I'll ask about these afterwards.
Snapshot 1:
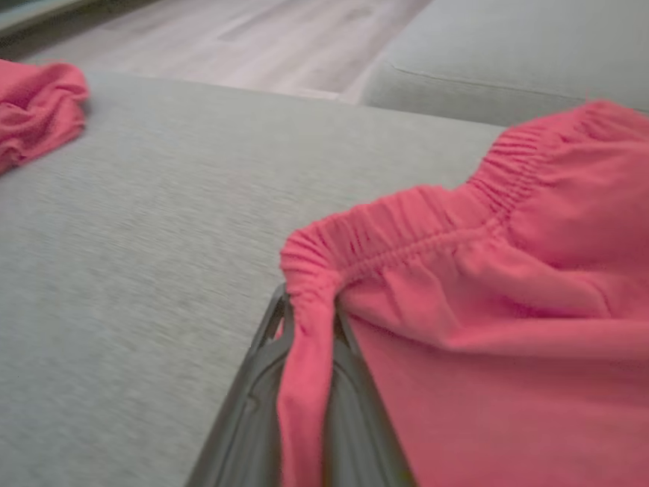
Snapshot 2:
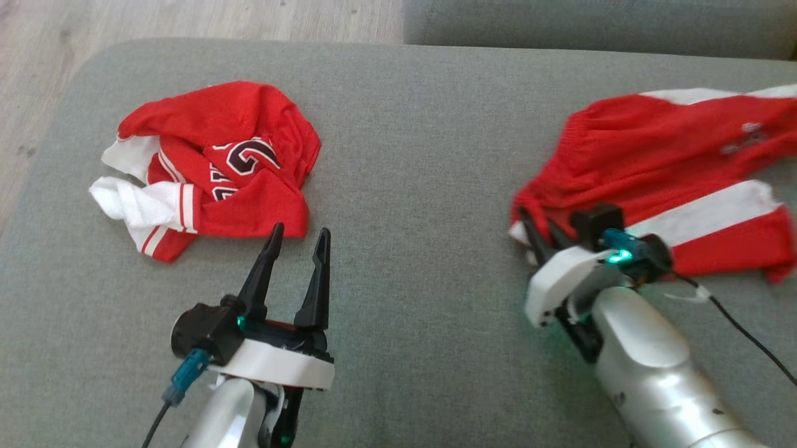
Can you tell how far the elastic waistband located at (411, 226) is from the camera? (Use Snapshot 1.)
about 11.6 centimetres
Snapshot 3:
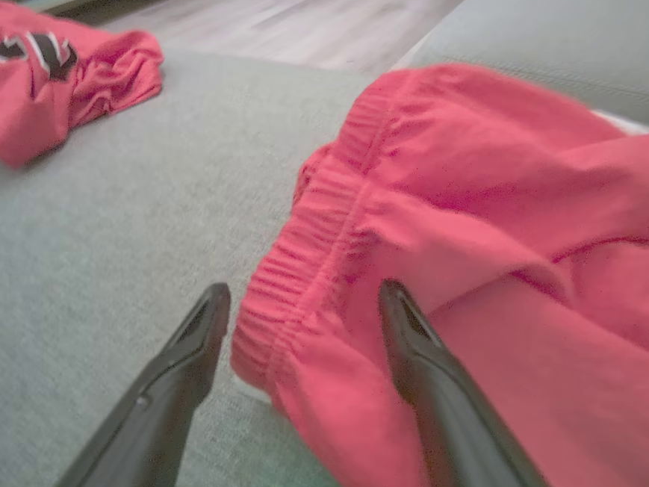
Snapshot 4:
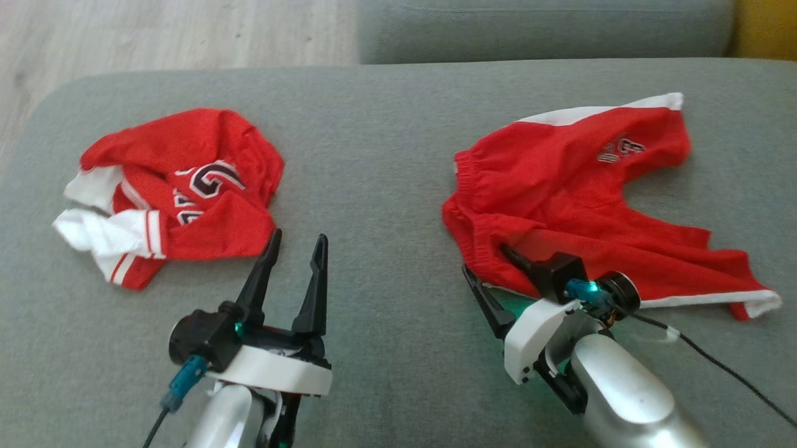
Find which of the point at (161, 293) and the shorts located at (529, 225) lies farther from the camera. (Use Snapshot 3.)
the point at (161, 293)
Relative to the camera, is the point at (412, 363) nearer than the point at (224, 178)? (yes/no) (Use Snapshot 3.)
yes
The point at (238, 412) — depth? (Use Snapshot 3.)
about 12.3 centimetres
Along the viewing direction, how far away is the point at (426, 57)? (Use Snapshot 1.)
about 44.1 centimetres
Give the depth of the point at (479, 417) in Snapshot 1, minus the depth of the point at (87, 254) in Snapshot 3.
-7.4 centimetres
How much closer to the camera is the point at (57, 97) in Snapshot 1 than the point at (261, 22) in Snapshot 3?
139.3 centimetres
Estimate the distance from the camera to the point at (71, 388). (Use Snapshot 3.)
about 13.1 centimetres
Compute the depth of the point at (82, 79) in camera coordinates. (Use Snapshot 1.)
about 29.5 centimetres
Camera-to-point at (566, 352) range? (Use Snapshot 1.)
about 10.5 centimetres
